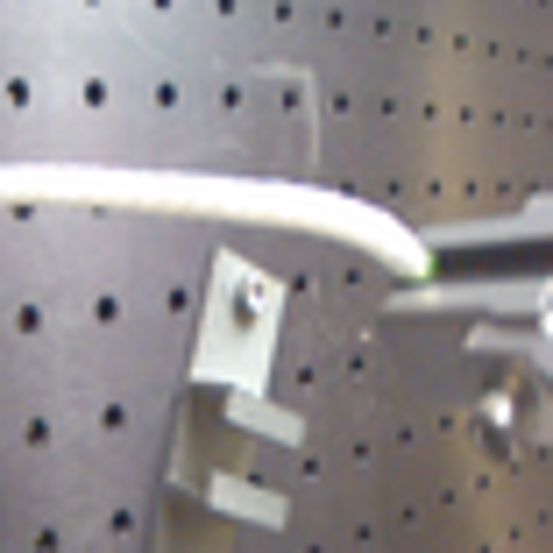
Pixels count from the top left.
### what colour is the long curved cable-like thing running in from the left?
It's white.

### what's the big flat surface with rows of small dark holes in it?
It's a perforated panel, like a pegboard.

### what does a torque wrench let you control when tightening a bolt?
How much torque is applied

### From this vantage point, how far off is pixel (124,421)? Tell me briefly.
Maybe 8.8 inches.

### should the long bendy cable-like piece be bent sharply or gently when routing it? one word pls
Gently

